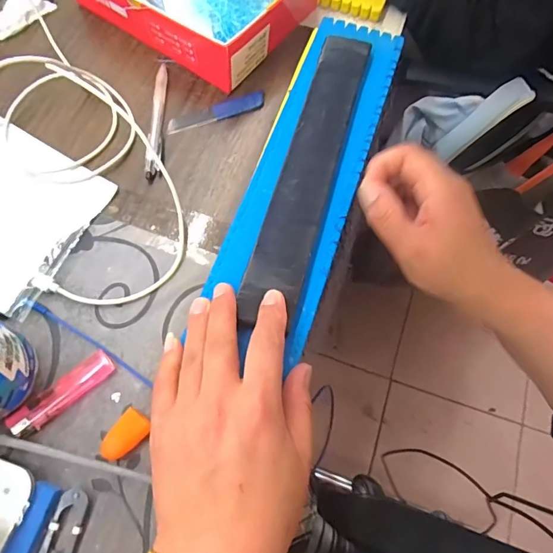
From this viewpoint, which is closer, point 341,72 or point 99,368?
point 99,368

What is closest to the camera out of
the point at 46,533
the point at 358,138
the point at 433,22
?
the point at 46,533

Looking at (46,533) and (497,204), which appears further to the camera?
(497,204)

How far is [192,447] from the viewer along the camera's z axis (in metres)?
0.225

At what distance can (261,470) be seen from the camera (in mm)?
219

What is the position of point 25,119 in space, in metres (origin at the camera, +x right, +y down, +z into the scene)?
(-0.236, -0.147, 0.408)

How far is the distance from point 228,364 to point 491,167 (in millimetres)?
525

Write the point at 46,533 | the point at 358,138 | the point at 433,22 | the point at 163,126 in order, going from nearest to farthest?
the point at 46,533 → the point at 358,138 → the point at 163,126 → the point at 433,22

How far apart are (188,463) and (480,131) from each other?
1.613ft

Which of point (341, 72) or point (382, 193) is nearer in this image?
point (382, 193)

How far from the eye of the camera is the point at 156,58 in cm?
44.9

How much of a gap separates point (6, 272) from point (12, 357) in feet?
0.311

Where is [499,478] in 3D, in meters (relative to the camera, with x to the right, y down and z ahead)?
(0.439, 0.398, 0.853)

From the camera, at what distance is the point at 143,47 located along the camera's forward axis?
45.5cm

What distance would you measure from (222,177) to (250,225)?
0.099 m

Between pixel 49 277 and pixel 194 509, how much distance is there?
22.8cm

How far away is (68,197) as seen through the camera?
382 mm

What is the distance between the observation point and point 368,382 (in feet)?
3.246

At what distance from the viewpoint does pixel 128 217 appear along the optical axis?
382 mm

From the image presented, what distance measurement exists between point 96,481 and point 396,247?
267mm

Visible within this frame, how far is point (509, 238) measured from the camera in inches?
23.68

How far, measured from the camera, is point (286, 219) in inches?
12.75

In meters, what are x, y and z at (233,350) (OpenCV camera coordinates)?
(-0.026, 0.045, 0.261)
